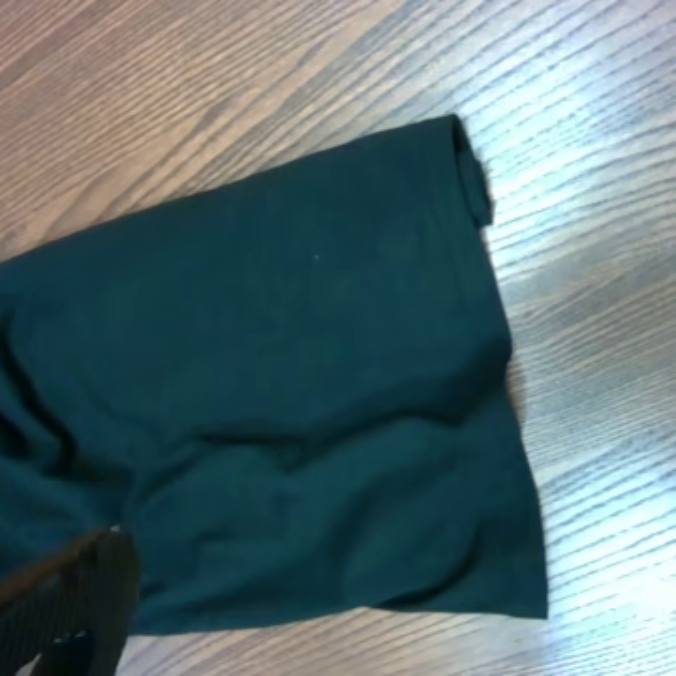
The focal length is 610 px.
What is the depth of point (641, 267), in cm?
33.3
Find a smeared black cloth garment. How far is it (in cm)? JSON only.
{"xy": [209, 378], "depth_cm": 40.2}
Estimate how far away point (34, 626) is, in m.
0.071
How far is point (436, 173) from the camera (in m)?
0.341
